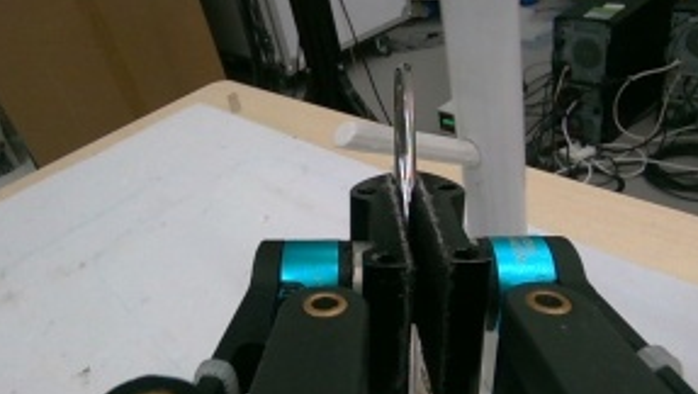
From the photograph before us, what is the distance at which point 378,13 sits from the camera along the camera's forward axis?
2.372 meters

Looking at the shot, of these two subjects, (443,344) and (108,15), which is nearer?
(443,344)

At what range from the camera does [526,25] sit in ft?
8.012

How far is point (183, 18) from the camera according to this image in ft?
6.167

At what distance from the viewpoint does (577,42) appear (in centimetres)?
145.6

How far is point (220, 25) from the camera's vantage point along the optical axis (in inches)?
83.96

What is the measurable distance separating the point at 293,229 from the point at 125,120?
1688mm

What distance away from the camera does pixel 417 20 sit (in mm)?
2761

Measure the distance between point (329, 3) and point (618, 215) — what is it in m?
1.183

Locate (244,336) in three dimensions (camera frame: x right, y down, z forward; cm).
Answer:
(-1.5, 2.0, 7.6)

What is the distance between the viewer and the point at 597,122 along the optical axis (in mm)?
1553

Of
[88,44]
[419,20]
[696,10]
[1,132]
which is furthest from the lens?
[419,20]

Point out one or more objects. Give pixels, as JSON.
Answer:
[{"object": "metal key ring", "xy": [404, 134]}]

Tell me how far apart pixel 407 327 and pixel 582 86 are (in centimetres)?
162.2

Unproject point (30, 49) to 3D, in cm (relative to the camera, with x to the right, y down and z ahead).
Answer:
(-98.7, -45.6, 162.6)

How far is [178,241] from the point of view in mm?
397

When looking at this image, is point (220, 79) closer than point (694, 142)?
No

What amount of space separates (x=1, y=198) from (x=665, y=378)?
0.636m
